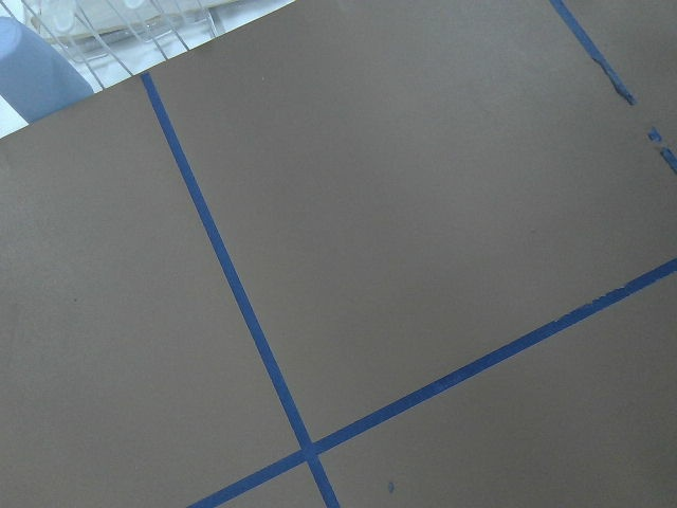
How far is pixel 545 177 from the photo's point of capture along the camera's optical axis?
1.471 feet

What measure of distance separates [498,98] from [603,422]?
30.0 centimetres

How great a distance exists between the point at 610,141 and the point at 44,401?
22.03 inches

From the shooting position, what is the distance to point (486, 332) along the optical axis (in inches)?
16.57

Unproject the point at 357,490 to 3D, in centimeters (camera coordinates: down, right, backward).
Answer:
(19.0, 1.5, -39.9)

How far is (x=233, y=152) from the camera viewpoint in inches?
18.59

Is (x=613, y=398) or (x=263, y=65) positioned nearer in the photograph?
(x=613, y=398)

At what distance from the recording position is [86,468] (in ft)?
1.364

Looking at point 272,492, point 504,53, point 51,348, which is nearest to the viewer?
point 272,492

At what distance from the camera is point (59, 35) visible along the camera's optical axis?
530mm

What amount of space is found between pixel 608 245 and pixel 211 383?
36.7cm

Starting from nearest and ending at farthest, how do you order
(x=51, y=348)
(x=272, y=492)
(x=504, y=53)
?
(x=272, y=492)
(x=51, y=348)
(x=504, y=53)

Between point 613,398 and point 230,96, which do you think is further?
point 230,96

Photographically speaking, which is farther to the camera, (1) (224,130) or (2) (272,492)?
(1) (224,130)

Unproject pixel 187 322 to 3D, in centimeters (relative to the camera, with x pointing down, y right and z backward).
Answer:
(5.8, -13.5, -43.8)

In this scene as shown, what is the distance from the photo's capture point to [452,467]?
1.309 ft

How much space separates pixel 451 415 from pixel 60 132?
455 millimetres

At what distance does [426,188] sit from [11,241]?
1.295 feet

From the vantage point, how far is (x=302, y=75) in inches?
19.15

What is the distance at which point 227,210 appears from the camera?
46.0 cm

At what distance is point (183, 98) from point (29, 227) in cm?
19.2

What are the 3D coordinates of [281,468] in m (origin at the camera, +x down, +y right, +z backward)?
(0.175, -0.047, -0.406)

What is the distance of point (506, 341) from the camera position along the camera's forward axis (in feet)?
1.372
